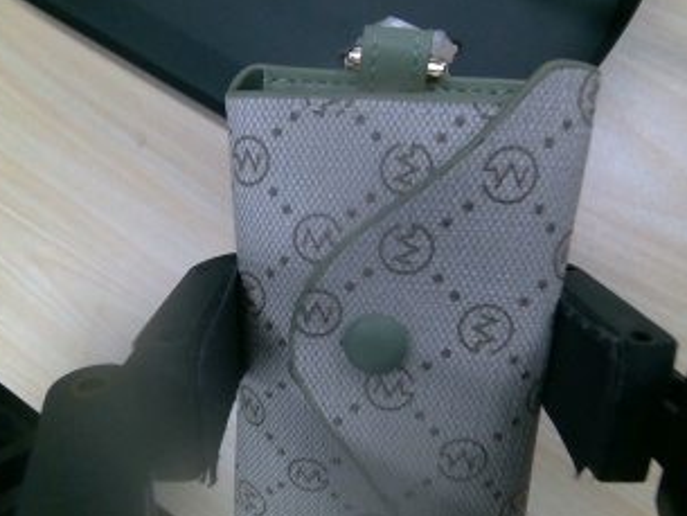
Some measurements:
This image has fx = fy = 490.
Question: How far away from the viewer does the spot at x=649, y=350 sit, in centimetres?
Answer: roughly 6.6 centimetres

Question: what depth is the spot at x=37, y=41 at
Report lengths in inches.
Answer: roughly 8.5 inches

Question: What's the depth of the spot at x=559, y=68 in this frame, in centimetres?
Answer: roughly 6.4 centimetres

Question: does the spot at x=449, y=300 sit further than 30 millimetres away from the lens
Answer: yes

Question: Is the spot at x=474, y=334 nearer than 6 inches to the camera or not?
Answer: yes

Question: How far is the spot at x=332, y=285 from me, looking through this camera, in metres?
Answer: roughly 0.076 metres

